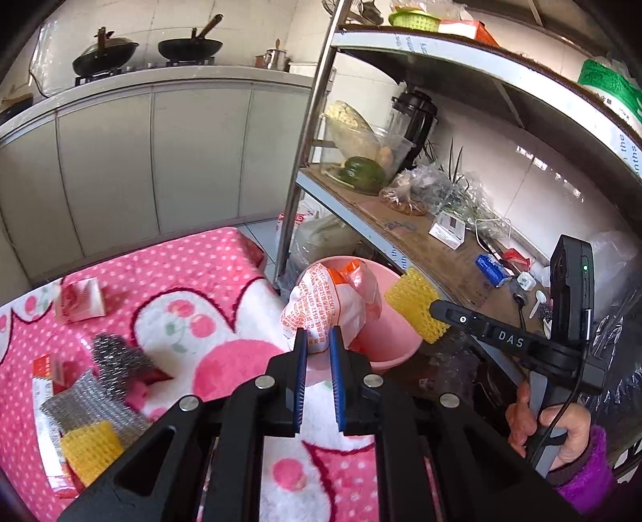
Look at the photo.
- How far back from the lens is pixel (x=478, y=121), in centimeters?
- 52.4 cm
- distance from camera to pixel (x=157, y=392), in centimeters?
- 18.7 cm
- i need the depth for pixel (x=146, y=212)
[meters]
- 0.832 m
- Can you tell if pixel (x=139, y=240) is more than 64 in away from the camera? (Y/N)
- N
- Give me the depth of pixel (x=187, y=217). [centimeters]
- 98.3 cm
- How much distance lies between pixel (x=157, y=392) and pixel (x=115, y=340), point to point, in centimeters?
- 6.6 cm
